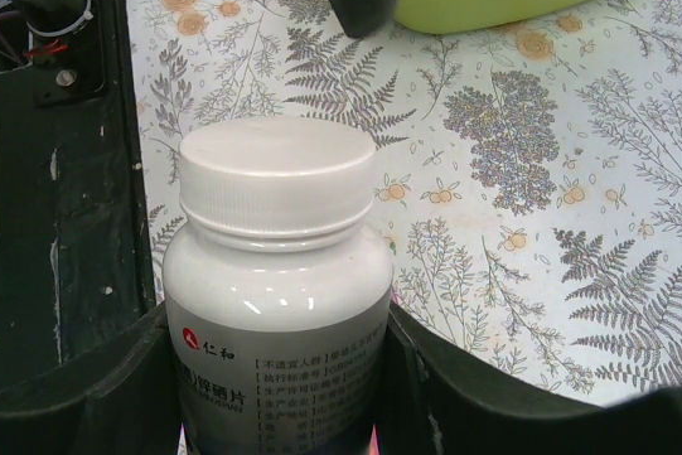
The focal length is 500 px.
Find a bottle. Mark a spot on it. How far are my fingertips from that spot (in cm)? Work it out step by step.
Where the fingertips would meet: at (280, 302), depth ≈ 14.9 cm
Bottle: at (277, 274), depth ≈ 9.3 cm
Ahead = object depth − fingertip depth = 9.3 − 14.9 = -5.6 cm
Right of the fingertips ≈ 0.0 cm
Down from the fingertips ≈ -1.2 cm
Straight-line distance = √(ahead² + right² + down²) = √((-5.6)² + 0.0² + (-1.2)²) = 5.7 cm
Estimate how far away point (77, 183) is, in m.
0.420
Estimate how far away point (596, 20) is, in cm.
42.1
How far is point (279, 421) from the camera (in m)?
0.101
